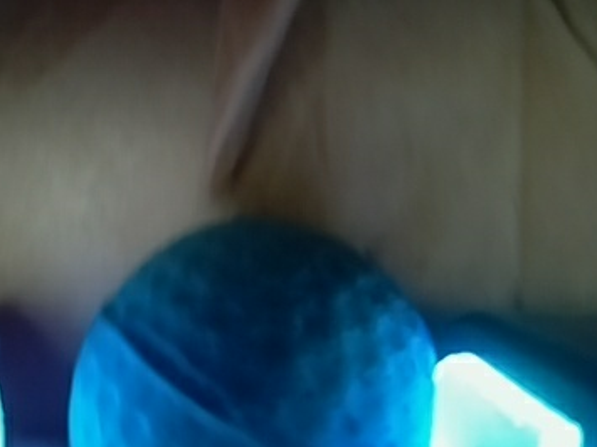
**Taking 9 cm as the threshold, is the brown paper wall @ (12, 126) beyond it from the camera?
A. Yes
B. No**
B

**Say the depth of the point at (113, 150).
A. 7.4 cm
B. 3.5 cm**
A

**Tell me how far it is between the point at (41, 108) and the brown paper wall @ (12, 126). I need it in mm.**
5 mm

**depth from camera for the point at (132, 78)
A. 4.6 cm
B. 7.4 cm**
B

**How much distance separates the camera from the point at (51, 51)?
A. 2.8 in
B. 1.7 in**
A

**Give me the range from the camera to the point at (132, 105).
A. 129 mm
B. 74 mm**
B

